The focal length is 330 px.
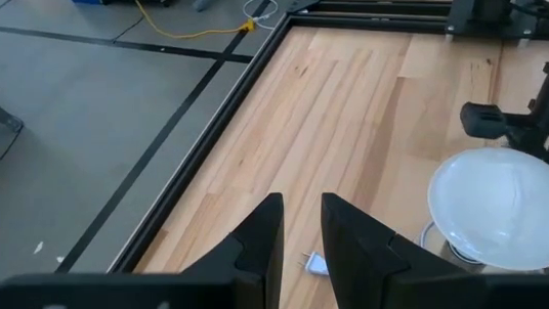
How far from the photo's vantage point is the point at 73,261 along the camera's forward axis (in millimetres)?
1531

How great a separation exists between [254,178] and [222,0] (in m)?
2.559

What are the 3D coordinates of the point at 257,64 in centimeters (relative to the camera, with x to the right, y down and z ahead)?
(-3.3, -17.4, 64.5)

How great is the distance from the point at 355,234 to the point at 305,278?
0.351m

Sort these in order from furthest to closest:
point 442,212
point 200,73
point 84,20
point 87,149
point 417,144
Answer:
point 84,20
point 200,73
point 87,149
point 417,144
point 442,212

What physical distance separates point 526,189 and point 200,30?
257.1cm

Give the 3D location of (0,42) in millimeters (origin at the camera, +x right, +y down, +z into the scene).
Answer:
(-2697, -1103, 3217)

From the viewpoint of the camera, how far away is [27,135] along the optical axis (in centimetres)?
222.0

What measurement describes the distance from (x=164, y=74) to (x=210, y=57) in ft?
1.105

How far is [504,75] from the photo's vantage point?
1.639ft

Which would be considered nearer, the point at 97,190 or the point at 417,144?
the point at 417,144

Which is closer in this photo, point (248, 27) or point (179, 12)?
point (248, 27)

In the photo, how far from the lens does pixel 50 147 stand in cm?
207.6

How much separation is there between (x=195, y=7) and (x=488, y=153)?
282.8 cm

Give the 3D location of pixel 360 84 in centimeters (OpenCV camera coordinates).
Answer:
(14.6, -12.0, 56.5)

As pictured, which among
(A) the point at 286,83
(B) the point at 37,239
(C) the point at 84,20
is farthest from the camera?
(C) the point at 84,20

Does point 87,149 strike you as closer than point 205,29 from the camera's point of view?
Yes

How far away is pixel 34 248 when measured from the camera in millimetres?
1633

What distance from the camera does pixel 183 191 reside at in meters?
0.523

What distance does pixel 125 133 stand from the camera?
6.503 feet

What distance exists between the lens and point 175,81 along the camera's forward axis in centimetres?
217.4

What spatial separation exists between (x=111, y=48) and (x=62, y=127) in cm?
83.4

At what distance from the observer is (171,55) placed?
2377 millimetres
